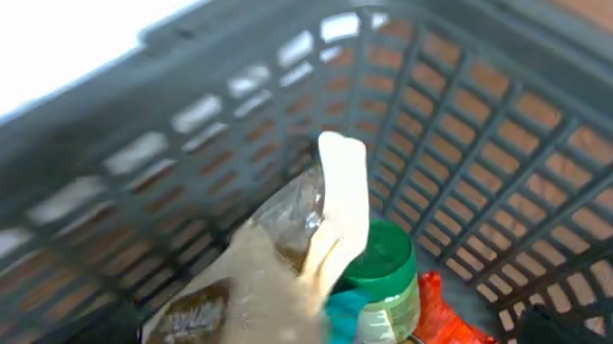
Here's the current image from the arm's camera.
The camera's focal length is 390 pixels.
### depth from camera for the point at <611, 319>
It's 0.227 metres away.

### Looking from the camera, how much further away is the red packet at <454, 337> than the point at <243, 36>?
by 0.109 metres

### Give the 3D distance separating the point at <298, 65> and the point at <164, 67>.
Best guess: 0.089 metres.

